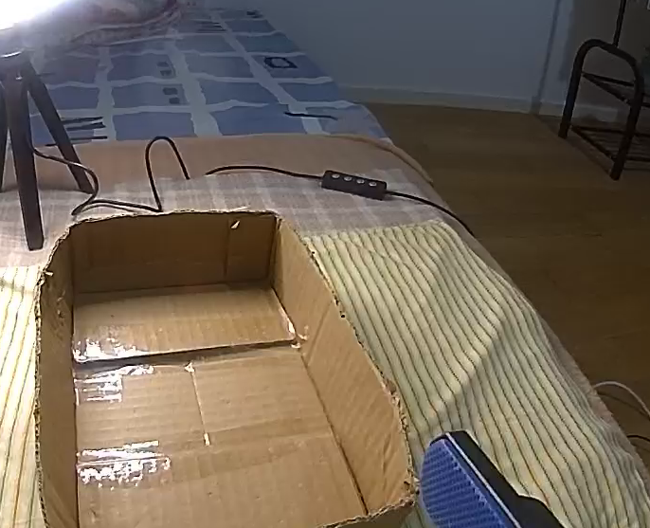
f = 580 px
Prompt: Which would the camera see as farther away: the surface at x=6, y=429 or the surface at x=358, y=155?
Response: The surface at x=358, y=155.

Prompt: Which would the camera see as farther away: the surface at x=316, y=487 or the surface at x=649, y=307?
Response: The surface at x=649, y=307.

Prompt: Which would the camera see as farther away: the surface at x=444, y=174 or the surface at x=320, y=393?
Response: The surface at x=444, y=174.

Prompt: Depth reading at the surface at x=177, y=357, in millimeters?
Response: Approximately 381 millimetres.

